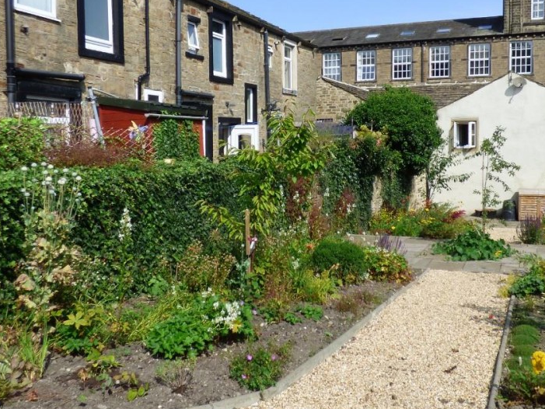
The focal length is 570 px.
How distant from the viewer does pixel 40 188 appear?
6100 millimetres

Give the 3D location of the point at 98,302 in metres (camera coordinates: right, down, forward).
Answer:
(-1.91, 1.07, 6.60)

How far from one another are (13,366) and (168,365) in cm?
126

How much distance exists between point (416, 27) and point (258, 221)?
41601 millimetres

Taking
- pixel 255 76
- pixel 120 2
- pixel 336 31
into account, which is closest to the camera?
pixel 120 2

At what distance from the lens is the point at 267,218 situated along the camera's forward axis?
7468mm

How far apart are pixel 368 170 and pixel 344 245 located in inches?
257

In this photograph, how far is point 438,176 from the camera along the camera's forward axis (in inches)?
775

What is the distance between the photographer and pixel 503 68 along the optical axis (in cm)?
3929

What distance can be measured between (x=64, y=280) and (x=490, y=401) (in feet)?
13.2

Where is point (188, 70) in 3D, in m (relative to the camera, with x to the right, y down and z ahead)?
(-2.30, -3.71, 15.86)

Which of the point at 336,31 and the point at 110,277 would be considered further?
the point at 336,31

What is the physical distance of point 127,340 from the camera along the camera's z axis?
590cm

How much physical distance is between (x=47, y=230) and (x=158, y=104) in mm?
7506

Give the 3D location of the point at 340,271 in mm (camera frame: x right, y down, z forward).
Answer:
(1061, 1025, 8820)

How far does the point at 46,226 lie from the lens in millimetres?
5590

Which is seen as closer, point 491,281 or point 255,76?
point 491,281

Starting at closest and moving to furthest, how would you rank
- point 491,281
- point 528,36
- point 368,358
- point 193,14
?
point 368,358, point 491,281, point 193,14, point 528,36

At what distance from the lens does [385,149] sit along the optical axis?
53.8 ft

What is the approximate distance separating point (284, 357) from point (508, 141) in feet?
65.1

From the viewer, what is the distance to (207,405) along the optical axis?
4889 millimetres

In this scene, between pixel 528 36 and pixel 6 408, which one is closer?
pixel 6 408

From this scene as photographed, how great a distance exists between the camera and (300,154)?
23.7 feet
